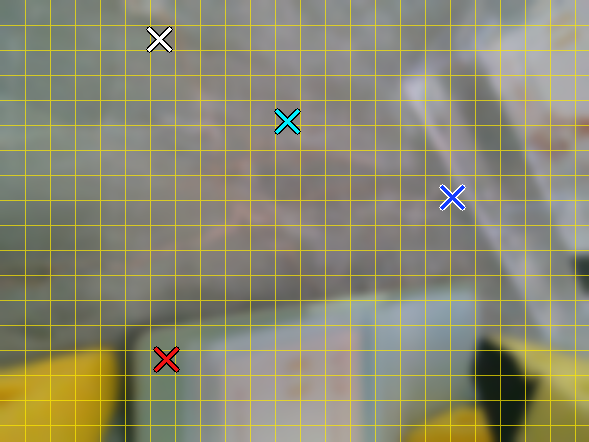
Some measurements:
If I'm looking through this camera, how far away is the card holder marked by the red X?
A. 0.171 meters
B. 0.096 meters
B
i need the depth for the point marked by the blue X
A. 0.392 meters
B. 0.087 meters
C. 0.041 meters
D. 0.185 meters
D
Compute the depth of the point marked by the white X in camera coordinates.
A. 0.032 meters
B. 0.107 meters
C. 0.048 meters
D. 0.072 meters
B
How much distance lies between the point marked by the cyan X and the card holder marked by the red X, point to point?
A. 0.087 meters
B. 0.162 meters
A
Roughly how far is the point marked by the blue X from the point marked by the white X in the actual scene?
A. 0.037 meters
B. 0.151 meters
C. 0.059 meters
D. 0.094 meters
B
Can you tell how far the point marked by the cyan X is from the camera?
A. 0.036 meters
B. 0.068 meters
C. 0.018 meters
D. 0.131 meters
D
